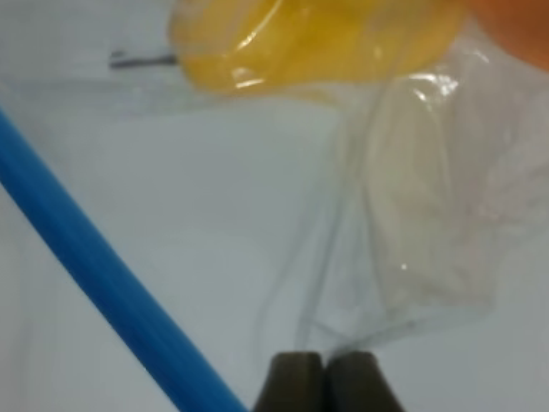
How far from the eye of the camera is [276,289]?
255 mm

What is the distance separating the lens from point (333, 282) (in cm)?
24.4

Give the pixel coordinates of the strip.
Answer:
(67, 235)

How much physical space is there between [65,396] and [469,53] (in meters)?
0.169

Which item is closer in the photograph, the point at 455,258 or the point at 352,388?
the point at 352,388

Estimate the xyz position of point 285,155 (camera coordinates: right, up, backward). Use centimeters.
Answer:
(0.3, 1.5, -25.5)

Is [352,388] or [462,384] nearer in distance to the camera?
[352,388]

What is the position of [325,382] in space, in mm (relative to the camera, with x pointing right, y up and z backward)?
(6, -22, -106)

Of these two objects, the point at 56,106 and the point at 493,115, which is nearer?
the point at 493,115

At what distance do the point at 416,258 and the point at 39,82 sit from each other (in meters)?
0.162

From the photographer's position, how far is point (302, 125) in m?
0.253

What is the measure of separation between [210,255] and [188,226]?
0.042 ft

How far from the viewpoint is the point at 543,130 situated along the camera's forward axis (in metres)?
0.214

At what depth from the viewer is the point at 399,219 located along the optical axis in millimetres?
234

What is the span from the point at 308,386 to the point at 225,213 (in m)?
0.166

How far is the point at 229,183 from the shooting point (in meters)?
0.266

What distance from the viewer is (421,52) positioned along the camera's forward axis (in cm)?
23.3

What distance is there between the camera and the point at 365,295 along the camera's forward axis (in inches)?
9.37
